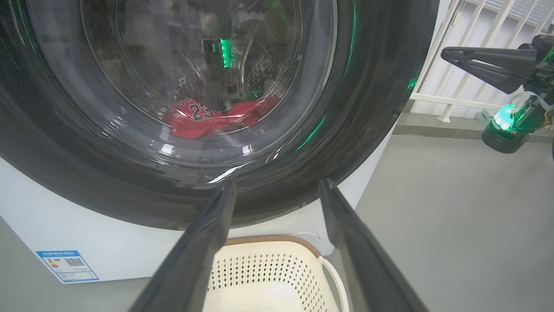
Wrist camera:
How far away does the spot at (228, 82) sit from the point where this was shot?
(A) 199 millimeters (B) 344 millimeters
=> B
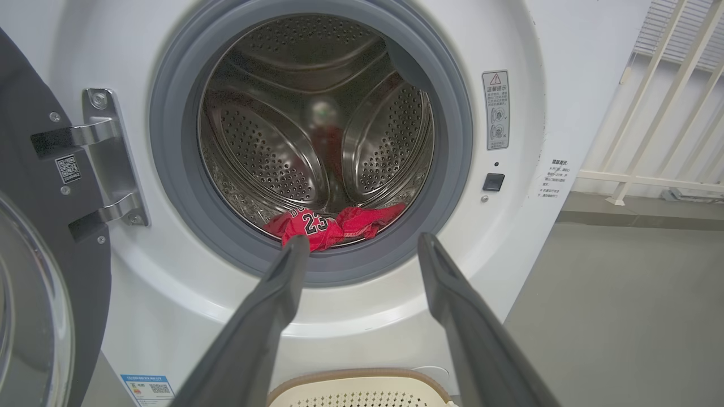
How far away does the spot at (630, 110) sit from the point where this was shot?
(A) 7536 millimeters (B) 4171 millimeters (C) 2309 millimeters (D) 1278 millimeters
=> D
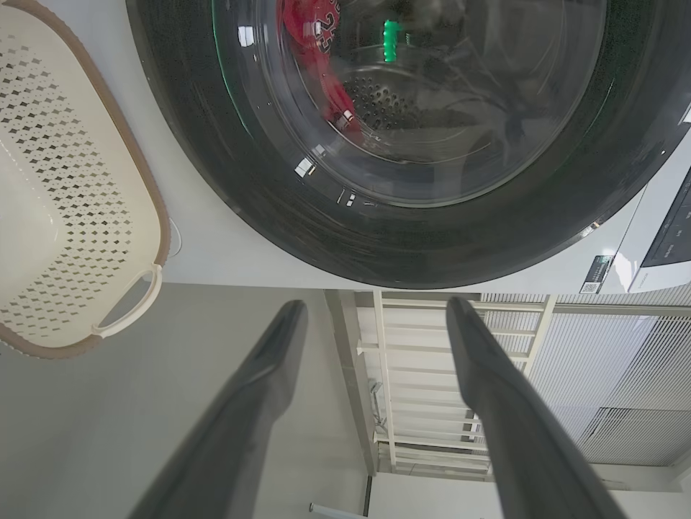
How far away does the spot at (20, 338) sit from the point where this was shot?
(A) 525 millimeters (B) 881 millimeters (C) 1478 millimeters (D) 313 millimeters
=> D
